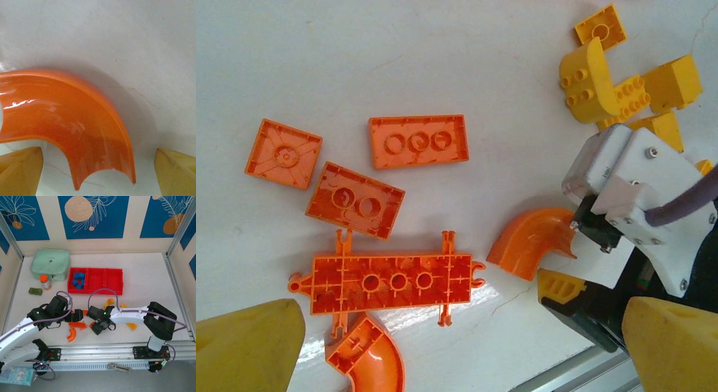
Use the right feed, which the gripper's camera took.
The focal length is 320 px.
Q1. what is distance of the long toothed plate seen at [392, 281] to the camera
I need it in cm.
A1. 19.4

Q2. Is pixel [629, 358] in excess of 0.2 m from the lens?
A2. Yes

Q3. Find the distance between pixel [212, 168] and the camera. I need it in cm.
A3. 17.3

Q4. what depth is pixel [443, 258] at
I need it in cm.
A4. 20.3

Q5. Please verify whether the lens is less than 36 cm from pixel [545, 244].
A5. Yes

